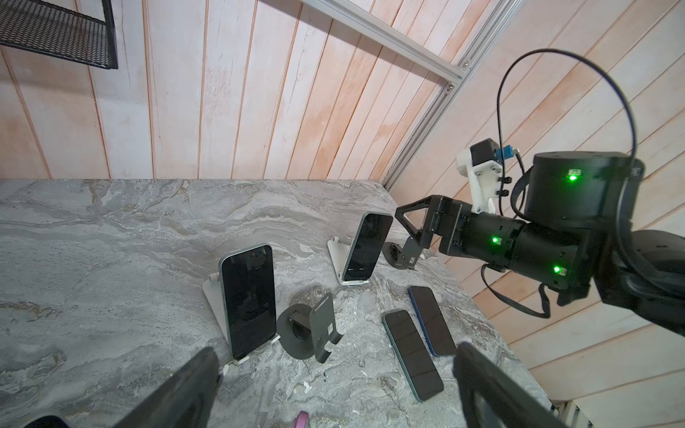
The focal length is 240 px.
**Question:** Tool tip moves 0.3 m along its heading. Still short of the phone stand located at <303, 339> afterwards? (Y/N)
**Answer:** N

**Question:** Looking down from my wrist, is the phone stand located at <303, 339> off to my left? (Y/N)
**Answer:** Y

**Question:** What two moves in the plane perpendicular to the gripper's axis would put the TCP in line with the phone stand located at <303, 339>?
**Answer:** left: 0.050 m, down: 0.255 m

